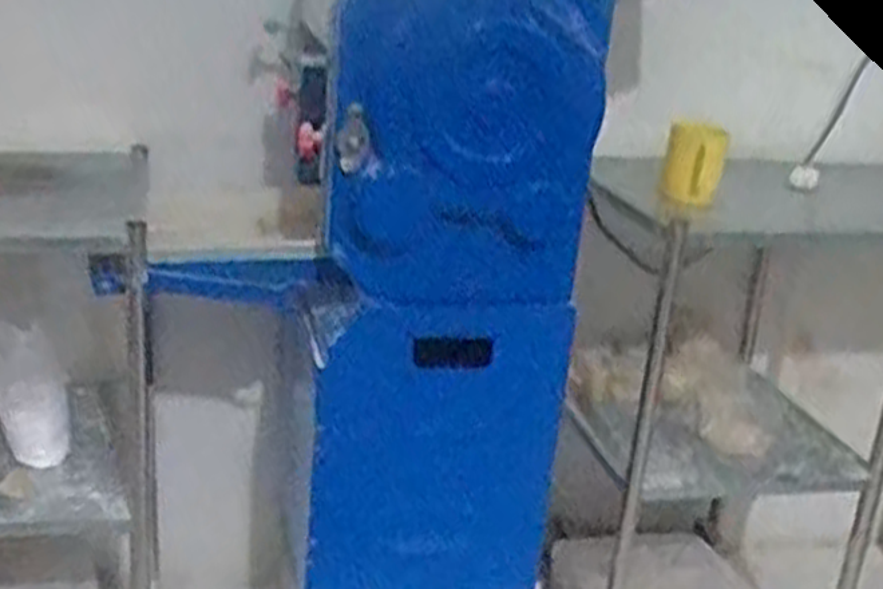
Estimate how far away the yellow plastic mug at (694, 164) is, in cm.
146.3
